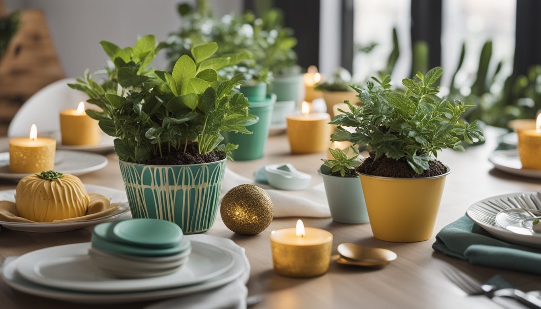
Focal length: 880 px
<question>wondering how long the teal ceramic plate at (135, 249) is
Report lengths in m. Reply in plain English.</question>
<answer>Physically, the teal ceramic plate at (135, 249) is about 0.097 metres in length.</answer>
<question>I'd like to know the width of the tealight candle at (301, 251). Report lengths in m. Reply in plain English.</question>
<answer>The true width of the tealight candle at (301, 251) is 0.064 metres.</answer>
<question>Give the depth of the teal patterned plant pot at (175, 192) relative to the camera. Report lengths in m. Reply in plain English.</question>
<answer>The scene depth at the teal patterned plant pot at (175, 192) is 1.093 metres.</answer>
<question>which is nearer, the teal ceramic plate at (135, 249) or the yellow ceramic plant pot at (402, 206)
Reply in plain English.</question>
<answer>Of the teal ceramic plate at (135, 249) and the yellow ceramic plant pot at (402, 206), nearest the camera position is the teal ceramic plate.</answer>
